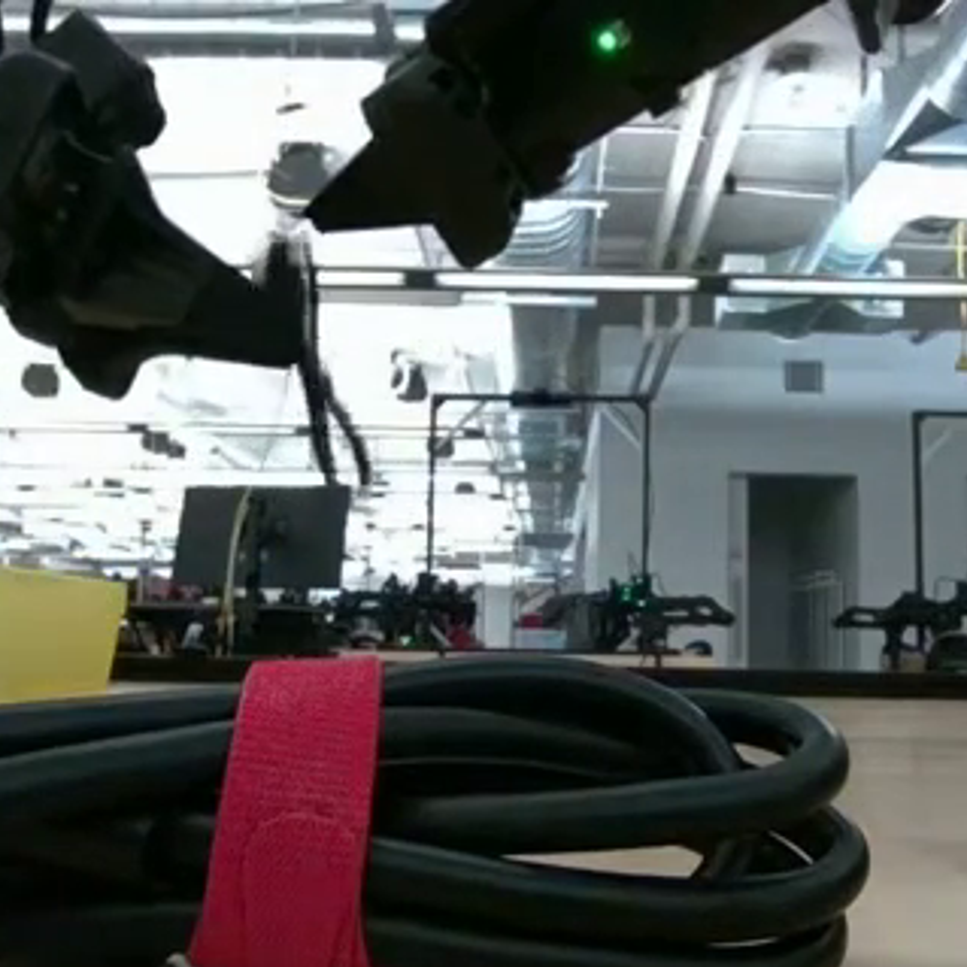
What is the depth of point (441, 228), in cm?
28.6
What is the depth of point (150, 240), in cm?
35.3
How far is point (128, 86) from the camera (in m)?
0.374
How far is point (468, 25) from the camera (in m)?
0.314
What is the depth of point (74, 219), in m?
0.328
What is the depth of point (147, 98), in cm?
39.0
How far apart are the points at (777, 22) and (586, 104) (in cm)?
6.4
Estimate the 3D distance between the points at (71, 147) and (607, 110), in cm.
18.0
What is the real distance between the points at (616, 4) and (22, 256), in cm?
19.7
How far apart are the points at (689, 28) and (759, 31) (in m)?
0.022
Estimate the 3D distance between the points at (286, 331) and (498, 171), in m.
0.126
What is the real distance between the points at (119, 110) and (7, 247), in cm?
12.0
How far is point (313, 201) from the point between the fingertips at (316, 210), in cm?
0.8
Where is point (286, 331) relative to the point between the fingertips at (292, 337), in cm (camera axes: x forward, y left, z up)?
-1.8, -0.2, -0.1
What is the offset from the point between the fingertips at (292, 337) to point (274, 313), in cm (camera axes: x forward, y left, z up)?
-2.0, 0.2, 0.5
